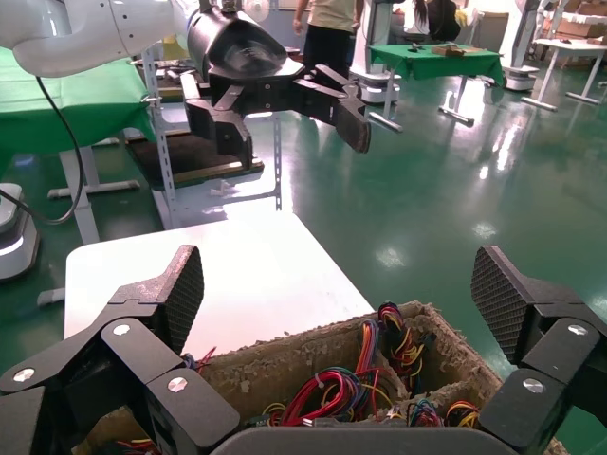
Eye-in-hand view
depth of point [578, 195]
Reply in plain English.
Roughly 8.5 feet from the viewpoint.
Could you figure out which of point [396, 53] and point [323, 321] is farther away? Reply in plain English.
Looks like point [396, 53].
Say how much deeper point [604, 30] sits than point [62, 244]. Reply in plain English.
The gap is 7.3 feet.
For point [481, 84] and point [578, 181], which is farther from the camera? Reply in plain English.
Probably point [481, 84].
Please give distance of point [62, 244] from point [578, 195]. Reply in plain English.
Looks like 10.1 feet.
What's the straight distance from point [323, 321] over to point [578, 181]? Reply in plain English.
Approximately 8.9 feet.
